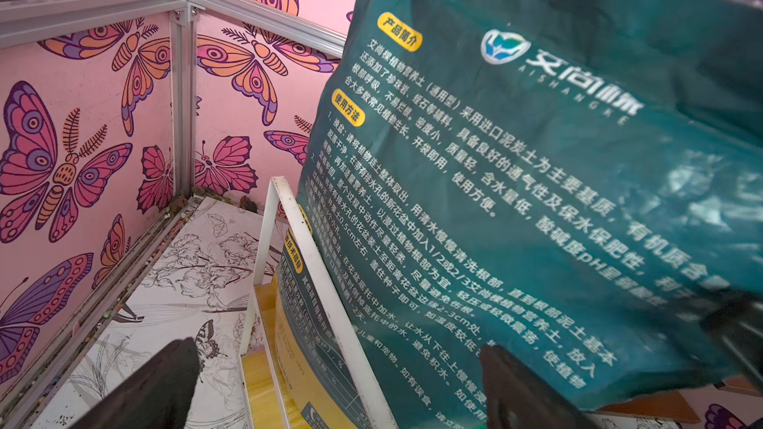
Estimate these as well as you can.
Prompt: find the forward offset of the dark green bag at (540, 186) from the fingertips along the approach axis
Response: 1.6 inches

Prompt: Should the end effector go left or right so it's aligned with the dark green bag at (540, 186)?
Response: right

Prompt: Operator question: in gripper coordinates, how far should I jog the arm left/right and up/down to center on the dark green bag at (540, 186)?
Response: right 3.1 inches, up 1.5 inches

